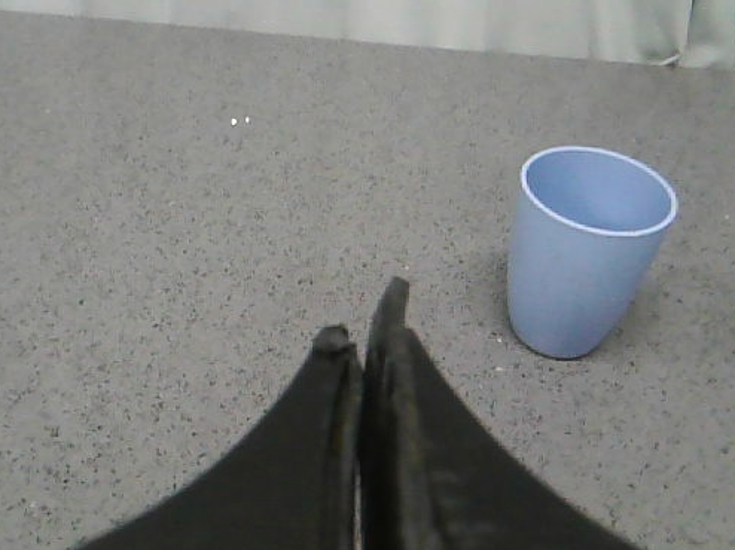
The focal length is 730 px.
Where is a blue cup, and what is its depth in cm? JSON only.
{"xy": [583, 251], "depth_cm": 35.6}
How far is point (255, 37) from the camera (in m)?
0.744
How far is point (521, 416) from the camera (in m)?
0.388
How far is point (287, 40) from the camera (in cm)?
74.3
